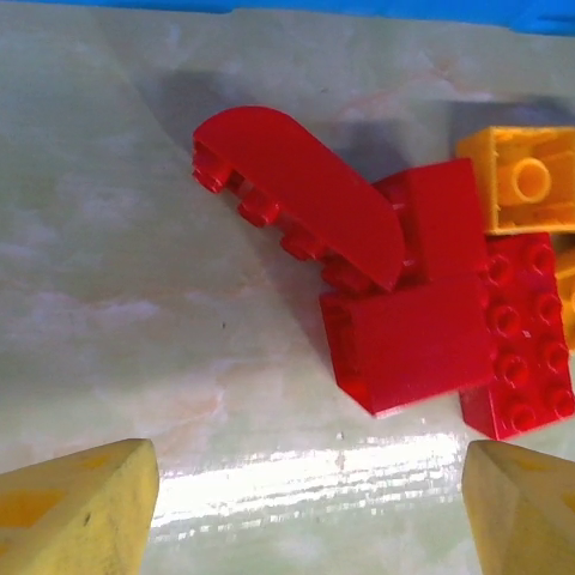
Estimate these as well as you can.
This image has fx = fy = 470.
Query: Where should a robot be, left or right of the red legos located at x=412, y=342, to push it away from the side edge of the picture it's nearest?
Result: right
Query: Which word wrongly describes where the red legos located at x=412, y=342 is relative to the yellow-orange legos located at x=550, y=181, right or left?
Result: right
